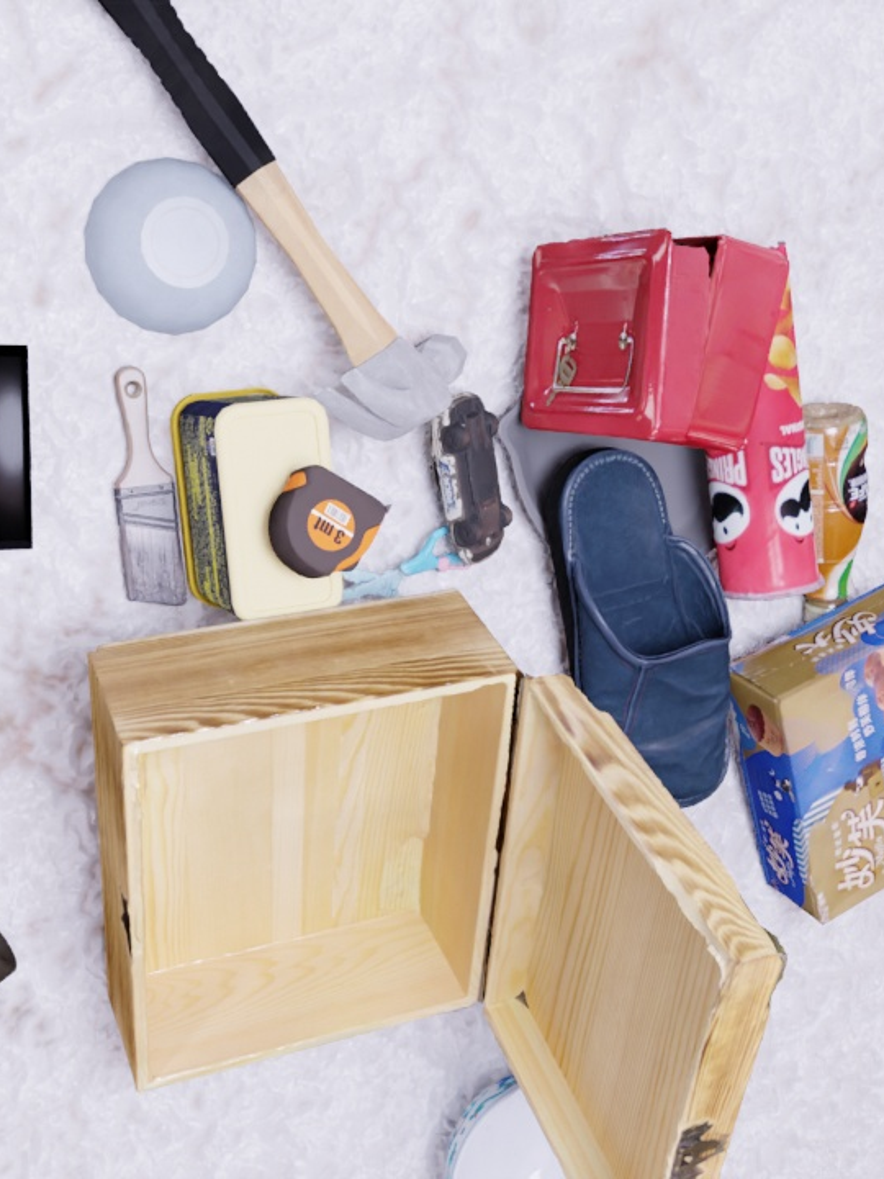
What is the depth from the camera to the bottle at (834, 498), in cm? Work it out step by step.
Opposite edges: (834, 402), (832, 608)
True size parallel to the image plane ≈ 14.9 cm
Size in pixels = sqrt((834 - 832)^2 + (608 - 402)^2) = 206 px
Focal length ≈ 1500 px
Depth = focal length * true size / size in pixels = 1500 * 14.9 / 206 = 108.5 cm
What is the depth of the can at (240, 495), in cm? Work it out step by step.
Opposite edges: (253, 389), (253, 620)
True size parallel to the image plane ≈ 14.0 cm
Size in pixels = 620 - 389 = 231 px
Depth = focal length * true size / size in pixels = 1500 * 14.0 / 231 = 90.9 cm
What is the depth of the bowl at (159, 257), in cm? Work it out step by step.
Opposite edges: (169, 158), (170, 334)
True size parallel to the image plane ≈ 10.6 cm
Size in pixels = sqrt((170 - 169)^2 + (334 - 158)^2) = 176 px
Depth = focal length * true size / size in pixels = 1500 * 10.6 / 176 = 90.3 cm
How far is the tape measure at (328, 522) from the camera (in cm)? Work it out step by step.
Opposite edges: (348, 481), (294, 572)
True size parallel to the image plane ≈ 6.0 cm
Size in pixels = sqrt((348 - 294)^2 + (572 - 481)^2) = 106 px
Depth = focal length * true size / size in pixels = 1500 * 6.0 / 106 = 84.9 cm
